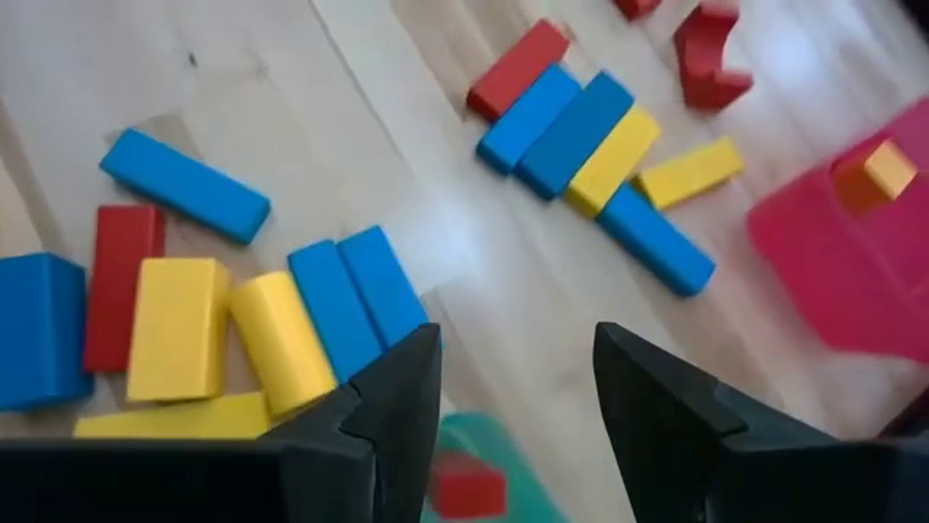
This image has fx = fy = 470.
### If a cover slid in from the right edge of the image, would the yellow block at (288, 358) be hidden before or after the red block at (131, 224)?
Before

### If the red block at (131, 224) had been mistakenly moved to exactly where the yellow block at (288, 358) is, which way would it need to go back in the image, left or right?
Left

